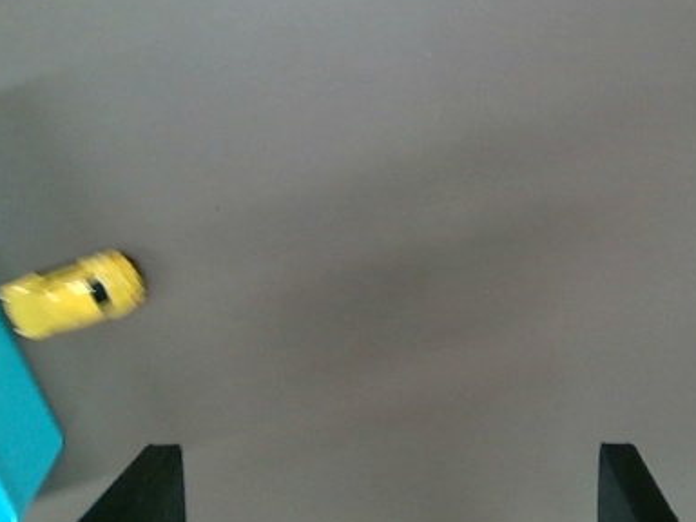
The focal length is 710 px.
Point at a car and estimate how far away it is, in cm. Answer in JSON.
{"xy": [69, 294], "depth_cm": 53.6}
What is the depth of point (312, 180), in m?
0.558
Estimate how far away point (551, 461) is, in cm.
63.8
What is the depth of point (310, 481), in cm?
62.5
